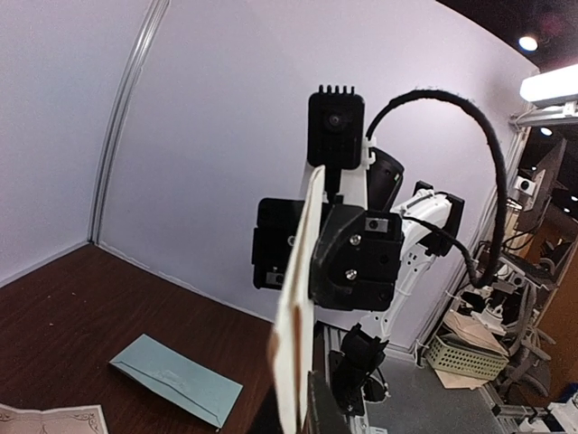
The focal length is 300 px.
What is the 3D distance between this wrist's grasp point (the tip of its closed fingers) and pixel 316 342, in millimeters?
676

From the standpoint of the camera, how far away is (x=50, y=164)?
0.51 metres

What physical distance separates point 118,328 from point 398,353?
0.71 m

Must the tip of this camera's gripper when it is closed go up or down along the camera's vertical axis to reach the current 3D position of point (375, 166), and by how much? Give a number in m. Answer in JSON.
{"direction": "up", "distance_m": 0.106}

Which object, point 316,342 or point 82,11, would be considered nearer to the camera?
point 82,11

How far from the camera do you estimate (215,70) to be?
0.67 meters

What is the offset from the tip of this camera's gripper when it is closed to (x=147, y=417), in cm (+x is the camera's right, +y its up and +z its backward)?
(-22.5, -23.2, -26.3)

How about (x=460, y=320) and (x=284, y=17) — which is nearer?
(x=284, y=17)

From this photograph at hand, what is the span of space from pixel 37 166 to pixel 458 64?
39.97 inches

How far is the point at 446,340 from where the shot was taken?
74.2 centimetres

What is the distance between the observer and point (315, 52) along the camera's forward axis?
652mm

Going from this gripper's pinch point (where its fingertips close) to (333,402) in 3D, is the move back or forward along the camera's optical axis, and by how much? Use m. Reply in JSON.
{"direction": "back", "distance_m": 0.022}

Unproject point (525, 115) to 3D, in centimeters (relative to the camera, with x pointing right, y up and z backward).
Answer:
(56.9, 27.7, -57.9)

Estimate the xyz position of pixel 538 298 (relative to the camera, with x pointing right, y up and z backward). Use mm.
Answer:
(2184, -655, -2104)

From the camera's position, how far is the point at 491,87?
62.9cm

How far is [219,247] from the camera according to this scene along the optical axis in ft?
2.51

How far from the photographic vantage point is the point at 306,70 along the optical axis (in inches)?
26.11

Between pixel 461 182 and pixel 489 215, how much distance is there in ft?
0.40

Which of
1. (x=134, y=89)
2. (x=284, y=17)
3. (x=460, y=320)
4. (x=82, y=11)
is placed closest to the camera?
(x=82, y=11)

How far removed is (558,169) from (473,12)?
7.865ft

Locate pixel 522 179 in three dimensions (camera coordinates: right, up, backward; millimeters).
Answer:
(601, 125, -654)

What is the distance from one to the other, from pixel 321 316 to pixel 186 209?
1.527 ft

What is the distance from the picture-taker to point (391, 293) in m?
0.19

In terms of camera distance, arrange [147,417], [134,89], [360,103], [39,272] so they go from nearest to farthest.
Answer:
[360,103] < [147,417] < [39,272] < [134,89]

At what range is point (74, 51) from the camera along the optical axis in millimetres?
447

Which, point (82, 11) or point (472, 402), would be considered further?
point (472, 402)

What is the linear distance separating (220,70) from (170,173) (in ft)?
0.96
